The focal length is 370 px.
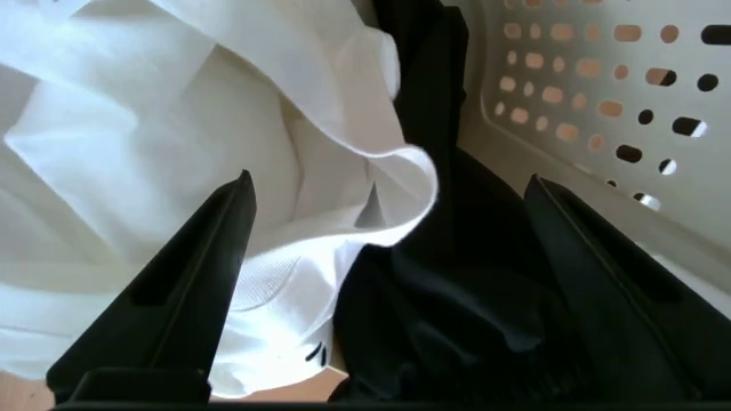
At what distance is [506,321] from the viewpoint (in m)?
0.195

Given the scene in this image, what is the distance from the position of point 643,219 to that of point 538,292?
178mm

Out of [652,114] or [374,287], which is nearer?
[374,287]

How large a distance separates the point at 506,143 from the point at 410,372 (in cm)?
32.6

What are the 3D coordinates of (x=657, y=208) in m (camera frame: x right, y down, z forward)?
(0.243, 0.002, 0.302)

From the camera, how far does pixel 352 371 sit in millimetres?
206

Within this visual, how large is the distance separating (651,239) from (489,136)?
0.211 metres

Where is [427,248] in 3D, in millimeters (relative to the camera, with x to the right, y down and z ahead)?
(39, 25, 219)

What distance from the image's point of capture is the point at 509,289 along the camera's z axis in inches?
8.05

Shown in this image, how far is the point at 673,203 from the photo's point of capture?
0.295 metres

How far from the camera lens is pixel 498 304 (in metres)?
0.199

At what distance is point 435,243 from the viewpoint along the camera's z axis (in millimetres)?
224

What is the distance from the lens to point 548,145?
394mm

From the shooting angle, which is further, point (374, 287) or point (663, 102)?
point (663, 102)

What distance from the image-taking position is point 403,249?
0.214 meters

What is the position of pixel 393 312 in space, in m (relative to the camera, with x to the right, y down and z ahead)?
(0.018, 0.060, 0.211)

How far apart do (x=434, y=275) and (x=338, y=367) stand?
7.5cm

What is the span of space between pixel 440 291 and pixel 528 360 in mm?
57

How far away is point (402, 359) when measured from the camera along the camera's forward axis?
0.201 meters

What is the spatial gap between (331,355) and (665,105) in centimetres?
30.9
